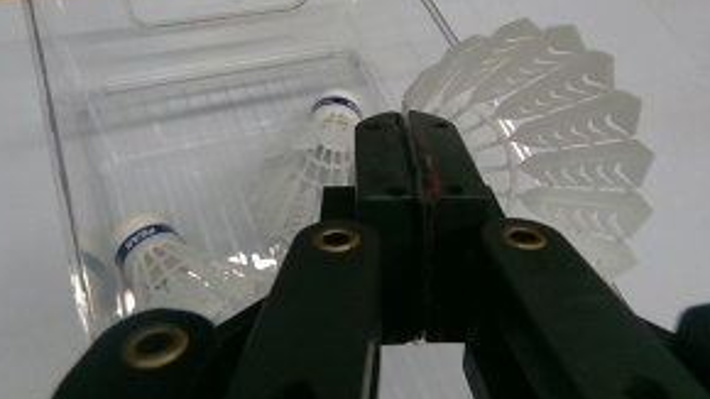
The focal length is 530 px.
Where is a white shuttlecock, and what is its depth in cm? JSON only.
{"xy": [312, 167], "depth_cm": 24.4}
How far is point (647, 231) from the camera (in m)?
0.294
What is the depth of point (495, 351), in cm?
7.9
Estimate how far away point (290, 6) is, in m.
0.321
